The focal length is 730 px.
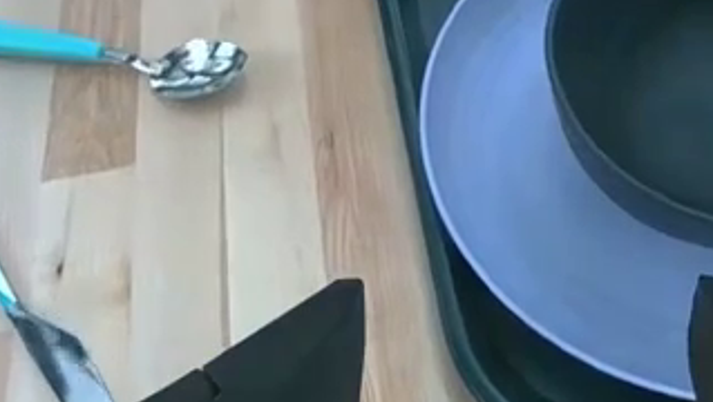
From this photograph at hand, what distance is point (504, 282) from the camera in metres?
0.285

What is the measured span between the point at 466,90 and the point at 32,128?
0.221 meters

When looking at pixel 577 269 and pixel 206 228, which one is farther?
pixel 206 228

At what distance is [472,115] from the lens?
1.083ft

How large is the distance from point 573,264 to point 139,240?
0.197m

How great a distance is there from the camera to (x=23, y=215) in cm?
36.7

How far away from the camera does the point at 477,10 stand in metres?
0.340

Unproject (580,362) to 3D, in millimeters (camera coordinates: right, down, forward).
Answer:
(88, 64, 279)

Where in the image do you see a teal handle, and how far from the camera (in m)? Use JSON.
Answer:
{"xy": [74, 45], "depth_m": 0.397}

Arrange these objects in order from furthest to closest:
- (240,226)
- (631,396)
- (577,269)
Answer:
1. (240,226)
2. (577,269)
3. (631,396)

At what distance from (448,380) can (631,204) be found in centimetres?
10.5

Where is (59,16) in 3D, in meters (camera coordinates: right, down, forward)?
(-0.162, -0.102, 0.424)

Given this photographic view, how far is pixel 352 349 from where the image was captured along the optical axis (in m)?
0.097

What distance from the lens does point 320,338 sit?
0.084m

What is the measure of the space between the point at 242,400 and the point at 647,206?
20.3cm

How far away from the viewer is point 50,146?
383 mm

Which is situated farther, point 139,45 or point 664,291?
point 139,45

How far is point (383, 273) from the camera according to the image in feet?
1.057
